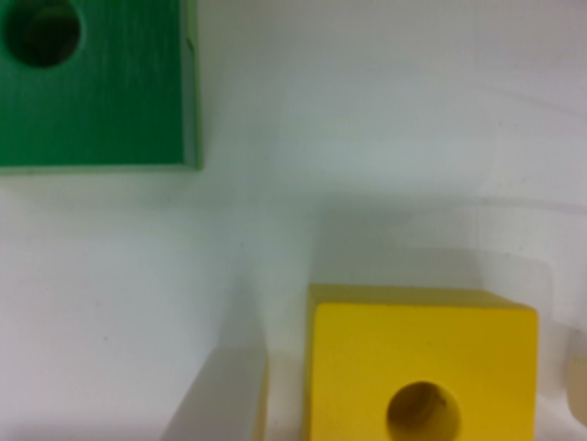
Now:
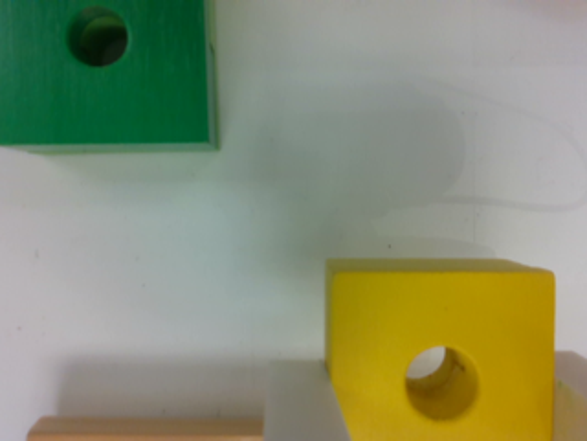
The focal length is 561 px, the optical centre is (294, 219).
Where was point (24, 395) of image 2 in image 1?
out of view
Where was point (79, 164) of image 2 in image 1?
[29, 187]
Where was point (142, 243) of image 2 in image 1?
[106, 283]
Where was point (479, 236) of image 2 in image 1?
[518, 274]
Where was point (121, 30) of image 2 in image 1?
[75, 21]
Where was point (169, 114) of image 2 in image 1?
[133, 128]
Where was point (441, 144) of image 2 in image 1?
[471, 162]
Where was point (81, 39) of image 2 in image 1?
[25, 33]
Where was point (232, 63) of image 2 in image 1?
[216, 64]
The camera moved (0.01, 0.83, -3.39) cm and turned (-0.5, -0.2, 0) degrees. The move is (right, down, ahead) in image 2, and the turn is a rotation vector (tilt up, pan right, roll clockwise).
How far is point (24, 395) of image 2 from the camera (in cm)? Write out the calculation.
In image 1: out of view, so can't triangulate
Depth by eye ≈ 19.1 cm
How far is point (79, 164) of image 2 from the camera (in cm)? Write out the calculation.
In image 1: (29, 187)
Lens distortion: small
With the camera's turn undone = (29, 187) rotated by (0.5, 0.2, 0) degrees = (31, 182)
Shift in x = 31 - 79 = -48 px
Pixels from centre = 31 - 294 = -263 px
Depth = (focal length * move right - pixels from centre * move ahead) / shift = (561 * 0.01 - (-263) * (-3.39)) / (-48) = (5.61 - 891.57) / (-48) = -885.96 / (-48) = 18.5 cm
